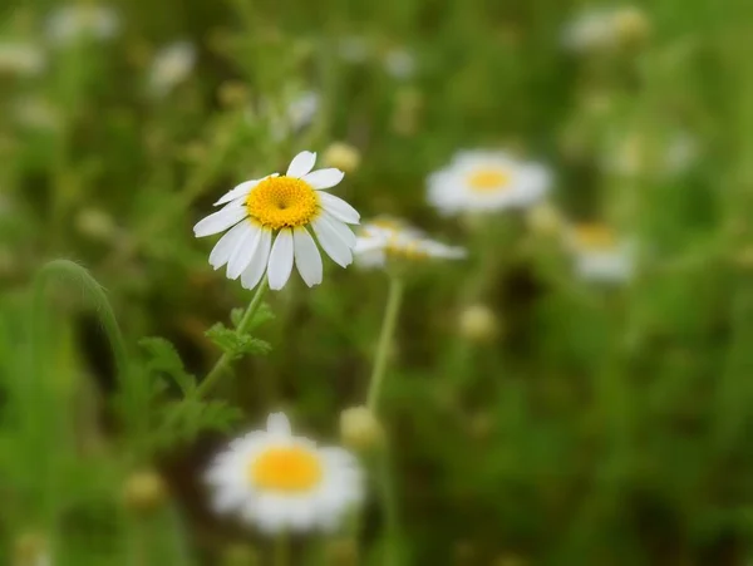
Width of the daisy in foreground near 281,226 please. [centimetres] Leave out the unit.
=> 2.4
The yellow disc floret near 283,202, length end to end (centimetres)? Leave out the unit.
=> 1.2
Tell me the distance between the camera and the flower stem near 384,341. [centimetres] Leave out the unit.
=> 32.6
